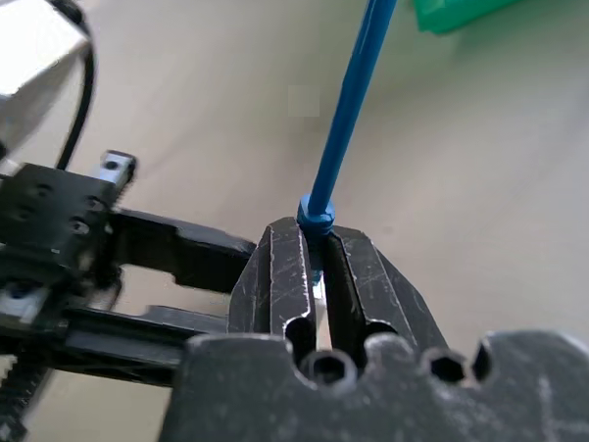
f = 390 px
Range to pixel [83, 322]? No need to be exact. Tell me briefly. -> Looks like 10 cm.
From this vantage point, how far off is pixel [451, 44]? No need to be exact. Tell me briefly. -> Close to 18 cm.
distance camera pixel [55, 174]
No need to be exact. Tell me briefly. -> About 11 cm from the camera.
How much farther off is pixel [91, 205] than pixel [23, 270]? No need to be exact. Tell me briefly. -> Around 2 cm deeper.
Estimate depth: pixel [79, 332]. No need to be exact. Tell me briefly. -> Pixel [79, 332] sits about 10 cm away.
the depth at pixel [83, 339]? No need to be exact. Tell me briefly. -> Close to 10 cm.
